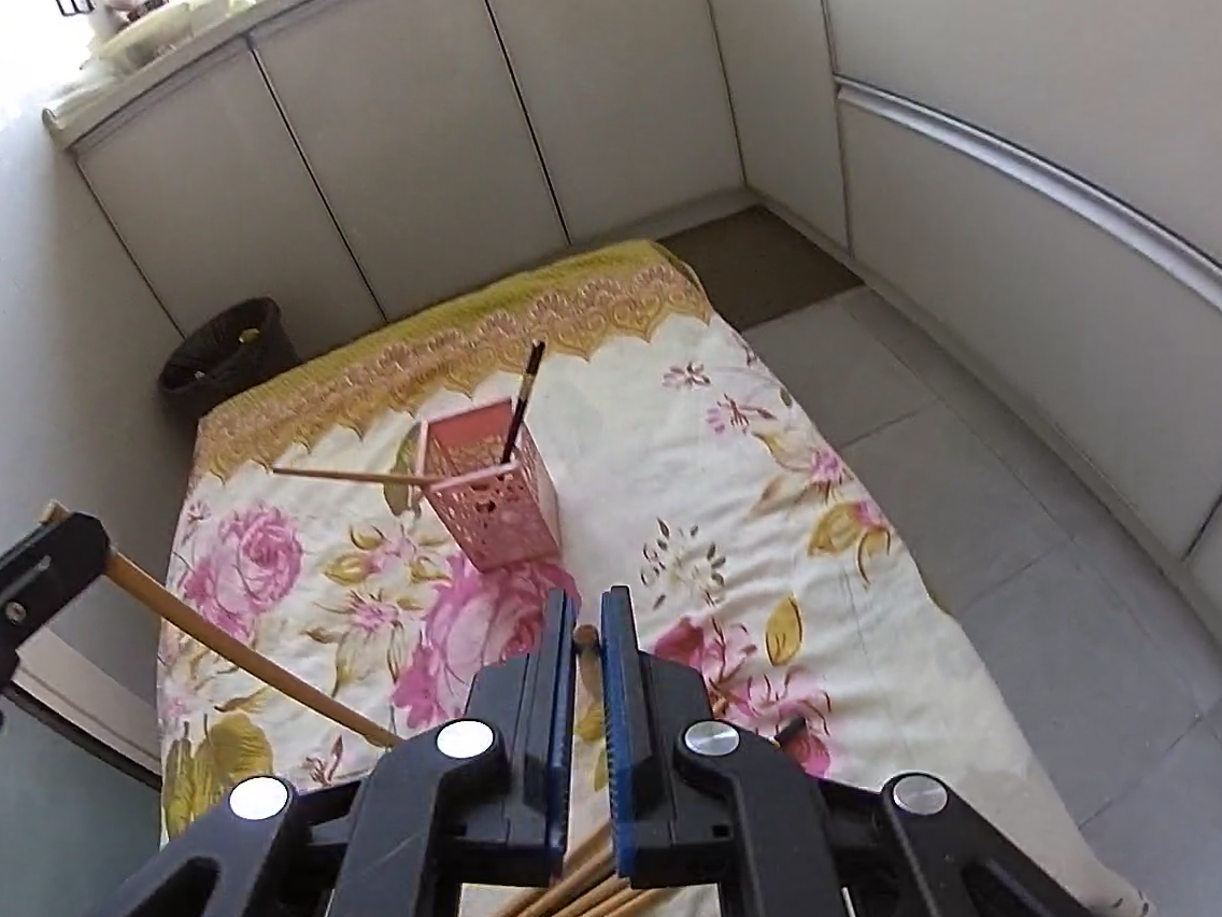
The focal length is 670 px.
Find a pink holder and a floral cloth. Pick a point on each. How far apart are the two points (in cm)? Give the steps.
Pink holder: pixel (501, 510), depth ≈ 45.5 cm
Floral cloth: pixel (764, 569), depth ≈ 43.0 cm
Offset in the image plane ≈ 18.2 cm
Depth offset = 45.5 - 43.0 = 2.5 cm
Total distance = sqrt(offset in the image plane^2 + depth offset^2) = sqrt(18.2^2 + 2.5^2) = 18.4 cm
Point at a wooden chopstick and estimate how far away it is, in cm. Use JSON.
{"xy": [118, 569], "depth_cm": 15.2}
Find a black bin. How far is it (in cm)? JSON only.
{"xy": [232, 365], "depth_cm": 93.8}
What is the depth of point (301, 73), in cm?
93.4
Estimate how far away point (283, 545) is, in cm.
57.2
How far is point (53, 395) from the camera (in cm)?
71.1
